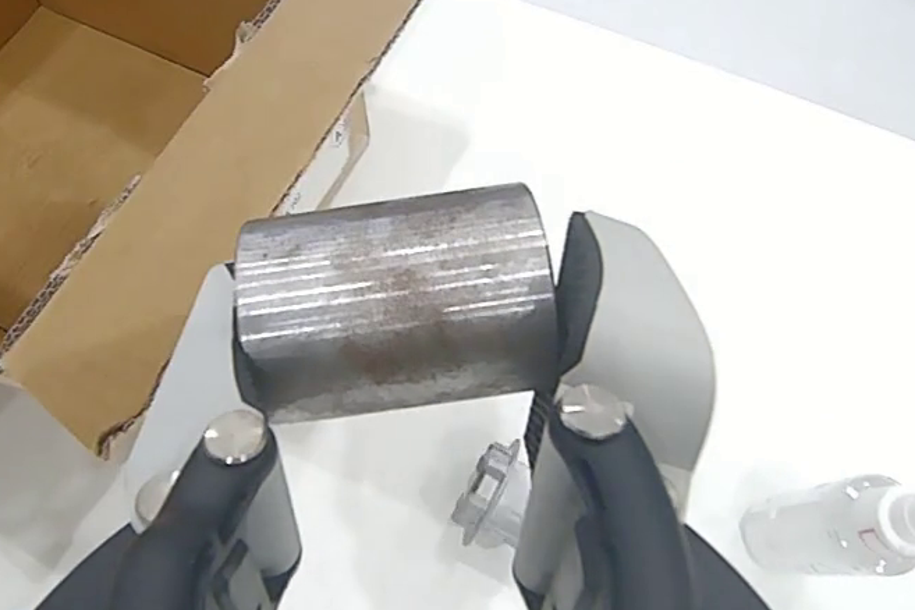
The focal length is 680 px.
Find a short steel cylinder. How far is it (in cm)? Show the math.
Location: (412, 301)
Edges: (235, 325), (551, 283)
Apparent span = sqrt((551 - 235)^2 + (325 - 283)^2) = 319 px
True span ≈ 4.8 cm
Distance = focal length * true span / apparent span = 680 * 4.8 / 319 = 10.2 cm
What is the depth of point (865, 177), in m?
0.421
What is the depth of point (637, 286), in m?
0.096
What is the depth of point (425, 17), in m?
0.494
